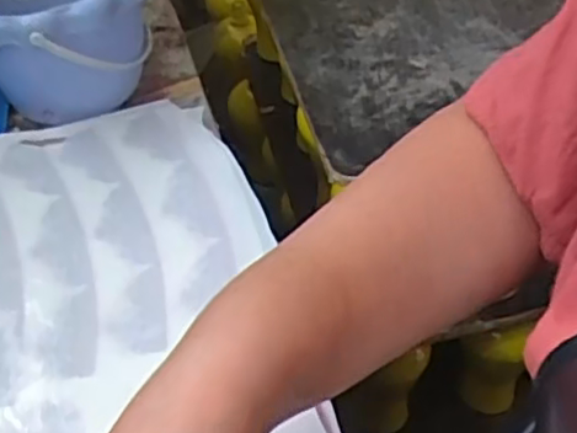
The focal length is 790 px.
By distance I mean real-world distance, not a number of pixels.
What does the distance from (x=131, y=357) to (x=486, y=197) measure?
0.741 feet

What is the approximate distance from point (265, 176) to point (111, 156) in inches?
27.32

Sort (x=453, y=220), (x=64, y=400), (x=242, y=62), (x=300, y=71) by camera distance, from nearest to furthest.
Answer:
(x=453, y=220) → (x=64, y=400) → (x=300, y=71) → (x=242, y=62)

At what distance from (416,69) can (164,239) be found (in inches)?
14.46

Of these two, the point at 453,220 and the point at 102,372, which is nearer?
the point at 453,220

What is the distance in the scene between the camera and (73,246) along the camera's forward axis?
1.731ft

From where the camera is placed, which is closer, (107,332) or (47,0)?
(107,332)

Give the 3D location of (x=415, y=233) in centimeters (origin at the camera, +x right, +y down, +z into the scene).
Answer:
(5.5, 0.7, 34.6)

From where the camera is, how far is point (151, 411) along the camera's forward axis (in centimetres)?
26.1

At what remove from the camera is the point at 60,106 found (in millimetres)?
596

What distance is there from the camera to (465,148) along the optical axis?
369mm

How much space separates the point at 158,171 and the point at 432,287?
10.94 inches

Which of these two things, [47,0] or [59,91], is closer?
[59,91]

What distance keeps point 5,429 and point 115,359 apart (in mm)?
68

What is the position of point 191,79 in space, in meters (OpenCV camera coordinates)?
(-0.082, -0.115, 0.659)

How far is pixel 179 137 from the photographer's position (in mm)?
596

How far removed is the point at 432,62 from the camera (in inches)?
31.14

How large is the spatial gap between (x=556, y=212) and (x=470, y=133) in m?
0.054

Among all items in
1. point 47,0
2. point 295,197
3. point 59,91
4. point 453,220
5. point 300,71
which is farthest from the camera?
point 295,197

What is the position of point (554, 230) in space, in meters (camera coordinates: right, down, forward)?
(0.119, 0.006, 0.359)

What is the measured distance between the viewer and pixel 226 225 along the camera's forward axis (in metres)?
0.535

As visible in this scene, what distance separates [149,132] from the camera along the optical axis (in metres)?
0.607

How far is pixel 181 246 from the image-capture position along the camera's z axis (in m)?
0.522
